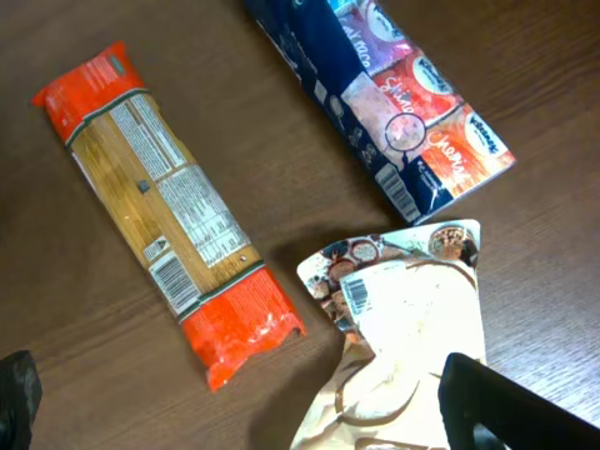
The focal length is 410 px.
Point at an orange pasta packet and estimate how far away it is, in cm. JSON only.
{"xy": [231, 306], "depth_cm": 30.5}
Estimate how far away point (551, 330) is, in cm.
31.3
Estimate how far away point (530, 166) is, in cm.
33.4
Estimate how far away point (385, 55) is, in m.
0.294
